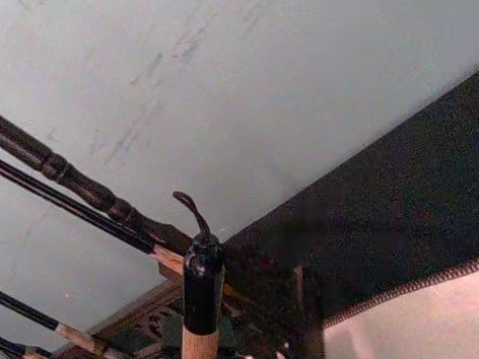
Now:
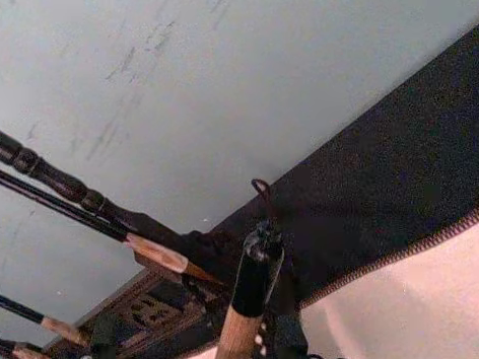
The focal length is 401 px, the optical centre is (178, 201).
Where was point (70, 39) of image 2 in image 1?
[97, 42]
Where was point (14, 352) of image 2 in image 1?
[25, 356]
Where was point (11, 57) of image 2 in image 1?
[36, 58]
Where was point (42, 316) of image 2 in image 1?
[57, 323]
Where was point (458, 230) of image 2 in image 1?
out of view
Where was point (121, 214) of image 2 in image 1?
[148, 225]
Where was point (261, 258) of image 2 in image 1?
moved
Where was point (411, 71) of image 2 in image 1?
[445, 88]
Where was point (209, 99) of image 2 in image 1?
[234, 108]
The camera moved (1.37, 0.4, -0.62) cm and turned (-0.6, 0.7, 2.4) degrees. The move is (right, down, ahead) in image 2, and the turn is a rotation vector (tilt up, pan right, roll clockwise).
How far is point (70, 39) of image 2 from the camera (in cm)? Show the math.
Match in image 1: (97, 42)
Lens distortion: small
Without the rotation = (97, 42) rotated by (0.6, -0.7, -2.4) degrees = (85, 40)
Parallax in x = 85 - 70 = 15 px
Pixels from centre = 85 - 178 = -93 px
Depth = (focal length * move right - pixels from centre * move ahead) / parallax = (401 * 1.37 - (-93) * (-0.62)) / 15 = (549.37 - 57.66) / 15 = 491.71 / 15 = 32.8 cm
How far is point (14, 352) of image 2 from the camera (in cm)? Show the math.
Match in image 1: (25, 356)
Lens distortion: small
Without the rotation = (25, 356) rotated by (0.6, -0.7, -2.4) degrees = (27, 358)
Parallax in x = 27 - 14 = 13 px
Pixels from centre = 27 - 178 = -151 px
Depth = (focal length * move right - pixels from centre * move ahead) / parallax = (401 * 1.37 - (-151) * (-0.62)) / 13 = (549.37 - 93.62) / 13 = 455.75 / 13 = 35.1 cm
